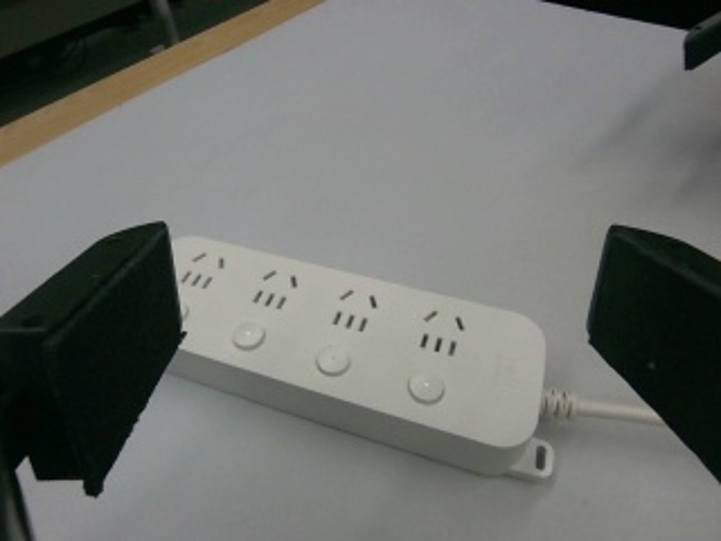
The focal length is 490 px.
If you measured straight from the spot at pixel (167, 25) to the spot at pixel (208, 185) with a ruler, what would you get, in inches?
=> About 65.5 in.
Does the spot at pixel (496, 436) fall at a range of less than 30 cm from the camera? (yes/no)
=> Yes.
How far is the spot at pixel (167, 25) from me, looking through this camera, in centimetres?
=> About 169.4 cm.
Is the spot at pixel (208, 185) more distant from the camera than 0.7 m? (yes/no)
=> No.
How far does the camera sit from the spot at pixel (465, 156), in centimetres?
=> About 36.4 cm.
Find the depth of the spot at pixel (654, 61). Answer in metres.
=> About 0.450 m.
